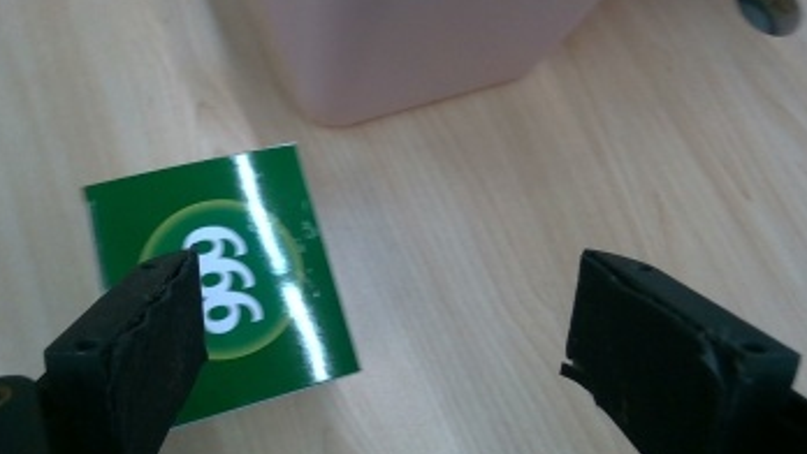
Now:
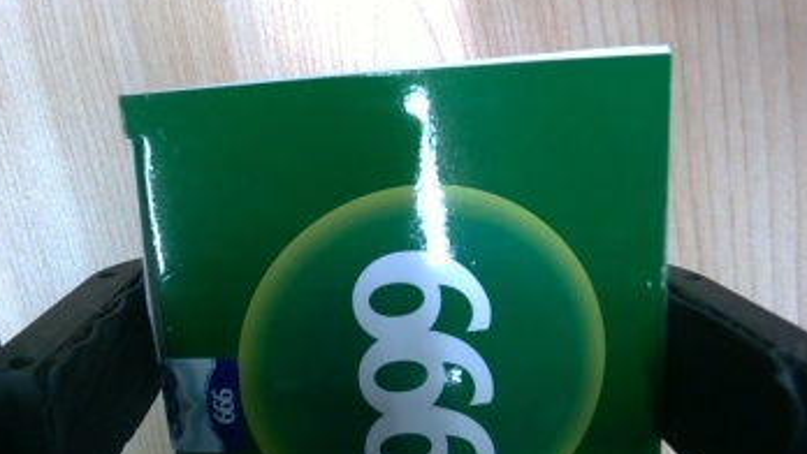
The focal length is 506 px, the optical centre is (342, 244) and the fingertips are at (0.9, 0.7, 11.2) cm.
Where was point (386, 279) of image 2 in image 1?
[196, 240]
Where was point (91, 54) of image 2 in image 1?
[46, 188]
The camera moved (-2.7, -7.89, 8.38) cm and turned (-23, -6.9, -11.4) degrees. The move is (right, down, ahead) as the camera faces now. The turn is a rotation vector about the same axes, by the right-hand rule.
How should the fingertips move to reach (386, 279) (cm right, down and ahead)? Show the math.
Same point in image 1: (196, 240)
Lens distortion: small
Without the rotation = (196, 240) rotated by (23, 6.9, 11.4) degrees = (275, 3)
Shift in y = 3 - 279 = -276 px
Pixels from centre = 3 - 244 = -241 px
Depth = (focal length * move down - pixels from centre * move ahead) / shift = (506 * (-7.89) - (-241) * 8.38) / (-276) = (-3992.34 - (-2019.58)) / (-276) = -1972.76 / (-276) = 7.1 cm
Right of the camera = (x - centre x) * depth / focal length = (386 - 342) * 7.1 / 506 = 0.6 cm
Down from the camera = (y - centre y) * depth / focal length = (279 - 244) * 7.1 / 506 = 0.5 cm
Offset = (right, down, depth) - fingertips = (0.6, 0.5, 7.1) - (0.9, 0.7, 11.2) = (-0.3, -0.2, -4.1) cm
Between the fingers? maybe
